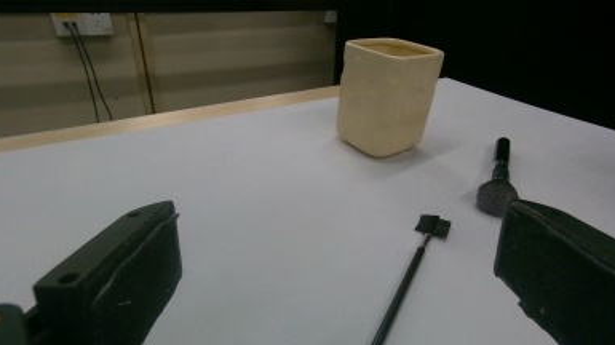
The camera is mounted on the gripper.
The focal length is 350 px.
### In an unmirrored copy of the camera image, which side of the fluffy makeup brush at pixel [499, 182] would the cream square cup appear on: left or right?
Left

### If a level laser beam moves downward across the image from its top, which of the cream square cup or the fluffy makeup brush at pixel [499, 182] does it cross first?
The cream square cup

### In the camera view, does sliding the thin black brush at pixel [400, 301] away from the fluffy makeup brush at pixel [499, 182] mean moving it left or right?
Left

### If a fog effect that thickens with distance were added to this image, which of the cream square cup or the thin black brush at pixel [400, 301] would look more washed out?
The cream square cup

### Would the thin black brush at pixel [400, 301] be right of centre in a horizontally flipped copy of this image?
No

